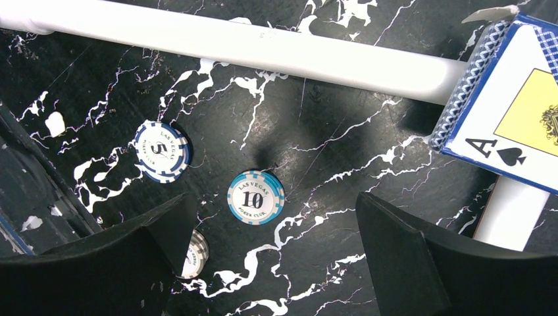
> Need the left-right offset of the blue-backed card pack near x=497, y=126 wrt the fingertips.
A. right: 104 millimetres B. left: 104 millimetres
A
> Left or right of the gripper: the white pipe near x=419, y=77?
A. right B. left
A
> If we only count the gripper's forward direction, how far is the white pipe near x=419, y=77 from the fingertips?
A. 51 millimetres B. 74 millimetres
A
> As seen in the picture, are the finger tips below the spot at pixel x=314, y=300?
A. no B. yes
A
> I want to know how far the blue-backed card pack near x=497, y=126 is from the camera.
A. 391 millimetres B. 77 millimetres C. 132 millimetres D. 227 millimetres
C
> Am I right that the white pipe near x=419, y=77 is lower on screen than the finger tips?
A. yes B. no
B
